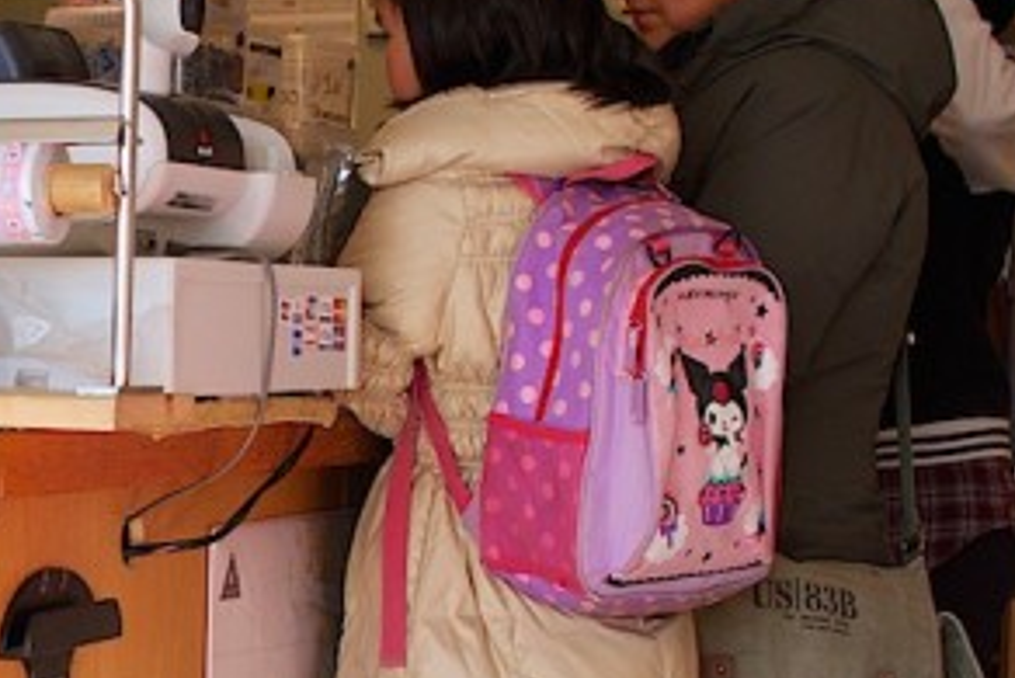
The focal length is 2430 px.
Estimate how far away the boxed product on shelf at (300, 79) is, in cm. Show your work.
Edge pixels: (244, 79), (355, 79)
Real size ≈ 21.8 cm
Apparent size = 355 − 244 = 111 px
Distance = focal length × real size / apparent size = 2430 × 21.8 / 111 = 477.2 cm
